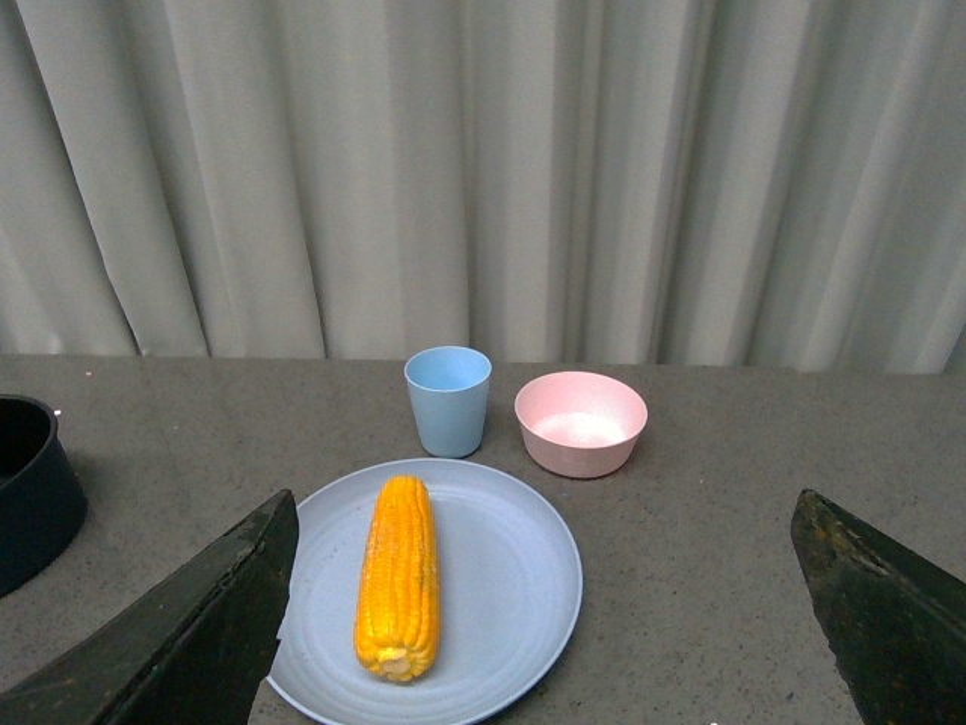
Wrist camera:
Input: What translation, sideways and vertical only, points the jaws at the corn, in millimetres?
Output: Approximately 59 mm left and 231 mm down.
Input: Please say distance from gripper finger tip until the light blue plate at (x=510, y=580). [millimetres]
Output: Close to 350 mm.
Input: Determine if the end effector, advanced 240 mm along its pointing direction, would still be short of the corn. (yes/no)
Output: No
